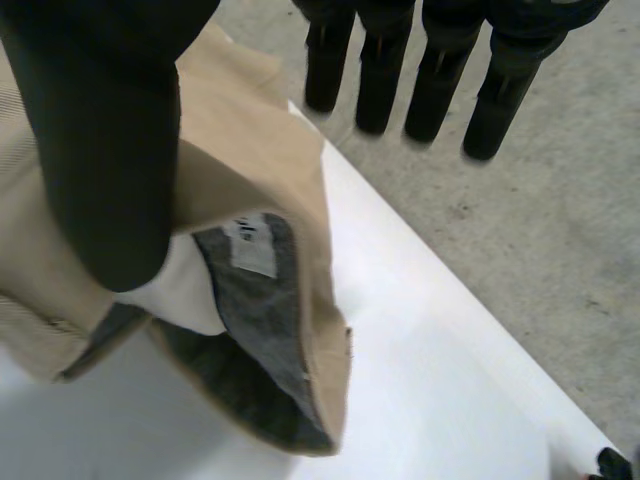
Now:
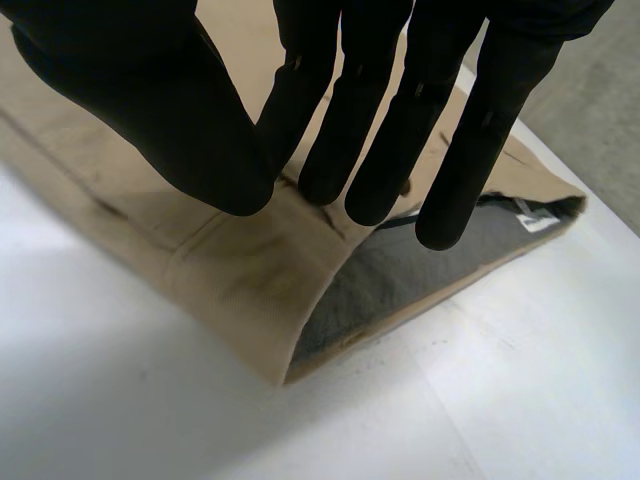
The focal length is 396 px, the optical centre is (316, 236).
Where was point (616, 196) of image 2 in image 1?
[417, 217]
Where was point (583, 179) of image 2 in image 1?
[389, 202]
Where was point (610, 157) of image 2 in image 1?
[409, 181]
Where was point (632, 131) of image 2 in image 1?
[423, 158]
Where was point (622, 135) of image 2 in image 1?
[416, 161]
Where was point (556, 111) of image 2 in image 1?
[361, 136]
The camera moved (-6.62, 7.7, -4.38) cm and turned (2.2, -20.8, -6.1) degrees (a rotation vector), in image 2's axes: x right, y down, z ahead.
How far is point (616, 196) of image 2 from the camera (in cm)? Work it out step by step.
In image 1: (417, 217)
Lens distortion: small
With the camera's turn undone = (417, 217) rotated by (-2.2, 20.8, 6.1) degrees = (595, 252)
Disparity in y = 252 - 196 = 56 px
Pixels from centre = 252 - 236 = 16 px
Depth = (focal length · move down - pixels from centre · move ahead) / disparity = (396 · 7.7 - 16 · (-4.38)) / 56 = (3049.2 - (-70.08)) / 56 = 3119.28 / 56 = 55.7 cm
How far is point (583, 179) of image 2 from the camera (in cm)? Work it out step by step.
In image 1: (389, 202)
Lens distortion: small
With the camera's turn undone = (389, 202) rotated by (-2.2, 20.8, 6.1) degrees = (559, 231)
Disparity in y = 231 - 179 = 52 px
Pixels from centre = 231 - 236 = -5 px
Depth = (focal length · move down - pixels from centre · move ahead) / disparity = (396 · 7.7 - (-5) · (-4.38)) / 52 = (3049.2 - 21.9) / 52 = 3027.3 / 52 = 58.2 cm
